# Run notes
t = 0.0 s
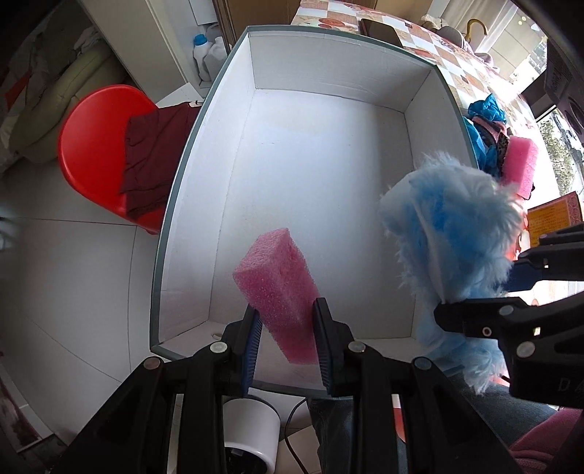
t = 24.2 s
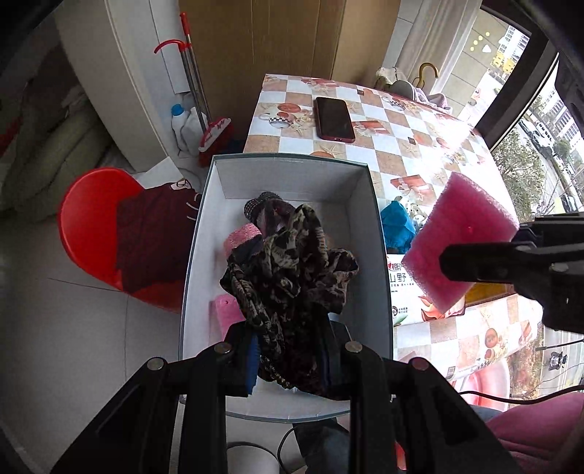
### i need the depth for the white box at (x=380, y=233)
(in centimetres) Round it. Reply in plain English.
I'd estimate 24 cm.

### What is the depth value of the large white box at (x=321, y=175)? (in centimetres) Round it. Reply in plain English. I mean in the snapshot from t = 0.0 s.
I'd estimate 22 cm.

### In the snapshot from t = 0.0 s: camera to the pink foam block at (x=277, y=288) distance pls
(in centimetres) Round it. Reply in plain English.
About 10 cm.

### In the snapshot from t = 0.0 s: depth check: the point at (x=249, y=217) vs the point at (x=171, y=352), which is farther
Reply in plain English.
The point at (x=249, y=217) is the more distant one.

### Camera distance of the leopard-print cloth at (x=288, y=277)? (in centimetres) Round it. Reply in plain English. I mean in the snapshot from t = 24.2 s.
9 cm.

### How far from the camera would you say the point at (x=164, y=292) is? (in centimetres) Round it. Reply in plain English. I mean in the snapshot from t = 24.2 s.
Around 54 cm.

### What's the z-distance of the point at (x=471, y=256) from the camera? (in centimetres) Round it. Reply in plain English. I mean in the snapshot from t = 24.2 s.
I'd estimate 8 cm.

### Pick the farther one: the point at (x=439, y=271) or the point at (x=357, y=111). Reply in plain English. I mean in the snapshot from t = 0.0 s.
The point at (x=357, y=111) is further away.

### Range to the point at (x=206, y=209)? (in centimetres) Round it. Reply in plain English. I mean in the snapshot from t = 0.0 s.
The camera is 16 cm from the point at (x=206, y=209).

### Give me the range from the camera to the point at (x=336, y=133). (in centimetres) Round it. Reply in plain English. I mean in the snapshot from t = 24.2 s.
Close to 41 cm.

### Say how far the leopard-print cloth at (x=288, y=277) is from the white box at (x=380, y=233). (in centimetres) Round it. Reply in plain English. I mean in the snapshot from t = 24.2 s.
Straight line: 18 cm.

